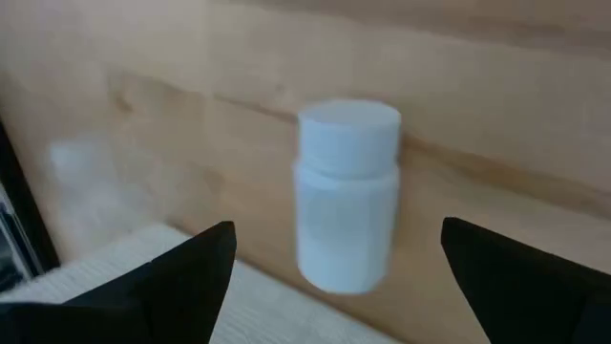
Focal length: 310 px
Prompt: Required end-effector translation to the white bottle? Answer in a sentence.
Response: In the end effector's own frame, reaching the white bottle takes a move of 2 mm right, 16 mm up and 7 mm back.

